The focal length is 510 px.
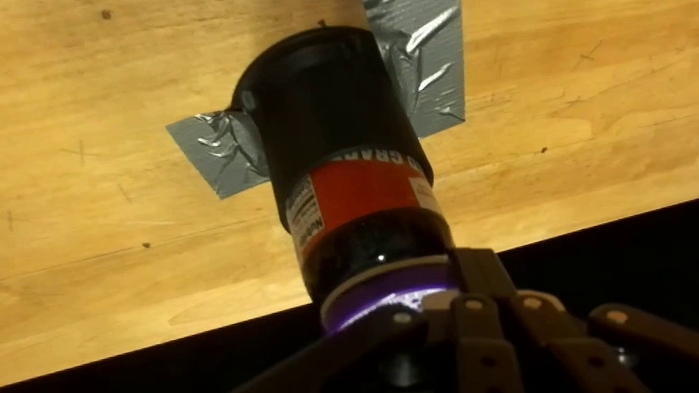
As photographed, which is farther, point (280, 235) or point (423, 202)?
point (280, 235)

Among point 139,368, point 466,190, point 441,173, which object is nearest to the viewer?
point 441,173

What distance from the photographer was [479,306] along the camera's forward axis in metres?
0.12

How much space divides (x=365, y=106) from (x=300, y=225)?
65 mm

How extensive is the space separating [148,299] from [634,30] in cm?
39.1

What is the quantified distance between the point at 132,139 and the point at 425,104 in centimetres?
16.6

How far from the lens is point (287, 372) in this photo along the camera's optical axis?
10.0 cm

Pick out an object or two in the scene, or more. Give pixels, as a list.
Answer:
- rubber band (385, 270)

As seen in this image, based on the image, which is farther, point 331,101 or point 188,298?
point 188,298

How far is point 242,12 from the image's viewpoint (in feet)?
0.78

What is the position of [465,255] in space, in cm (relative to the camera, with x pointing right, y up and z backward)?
(3.6, -1.8, -15.7)

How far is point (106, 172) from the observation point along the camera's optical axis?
29.4cm

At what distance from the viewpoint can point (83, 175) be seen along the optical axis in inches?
11.46

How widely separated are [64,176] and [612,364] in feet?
0.93

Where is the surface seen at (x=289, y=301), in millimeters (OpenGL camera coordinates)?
(-55, -96, -471)

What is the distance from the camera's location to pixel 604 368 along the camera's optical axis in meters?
0.09

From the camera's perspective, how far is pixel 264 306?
46.6 centimetres

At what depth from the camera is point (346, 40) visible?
0.844ft
